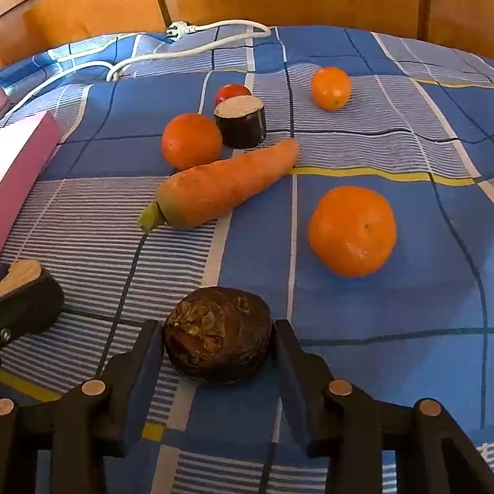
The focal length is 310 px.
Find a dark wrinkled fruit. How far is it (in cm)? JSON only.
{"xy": [218, 330], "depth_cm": 10.6}
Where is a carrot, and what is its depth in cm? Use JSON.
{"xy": [198, 195], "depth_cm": 15.1}
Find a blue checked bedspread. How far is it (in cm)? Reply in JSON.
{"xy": [218, 459], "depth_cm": 9.4}
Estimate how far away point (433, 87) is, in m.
0.221
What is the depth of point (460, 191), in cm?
14.8
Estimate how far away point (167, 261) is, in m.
0.156
